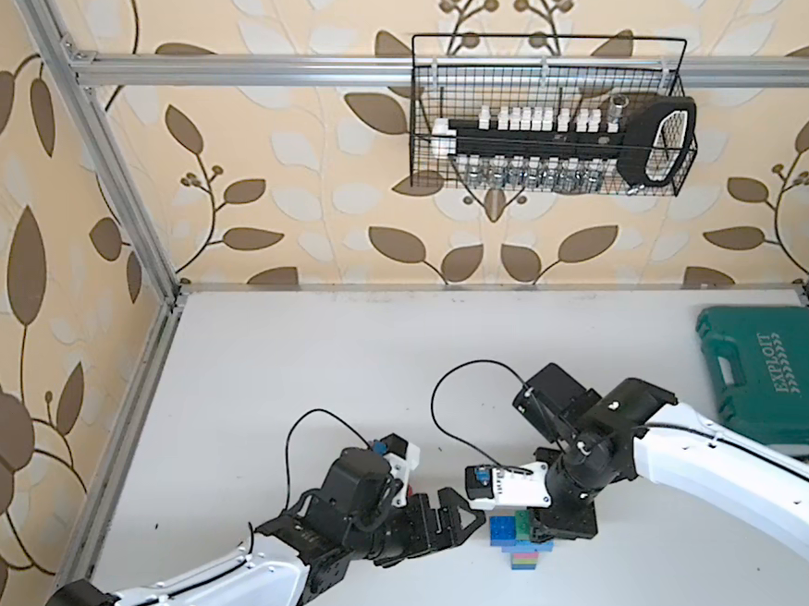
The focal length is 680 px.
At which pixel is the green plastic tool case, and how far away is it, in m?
(779, 375), 1.037 m
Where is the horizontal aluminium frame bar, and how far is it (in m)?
(386, 70), 0.924 m
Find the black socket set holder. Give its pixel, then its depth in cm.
(640, 140), 84.9 cm
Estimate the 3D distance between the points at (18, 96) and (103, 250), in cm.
26.1
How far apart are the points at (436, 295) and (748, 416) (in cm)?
55.4
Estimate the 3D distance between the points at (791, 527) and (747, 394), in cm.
56.5
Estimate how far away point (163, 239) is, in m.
1.20
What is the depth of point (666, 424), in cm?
57.3
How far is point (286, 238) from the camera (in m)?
1.19
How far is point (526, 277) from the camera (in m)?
1.25
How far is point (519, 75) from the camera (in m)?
0.93
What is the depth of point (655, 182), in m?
0.90
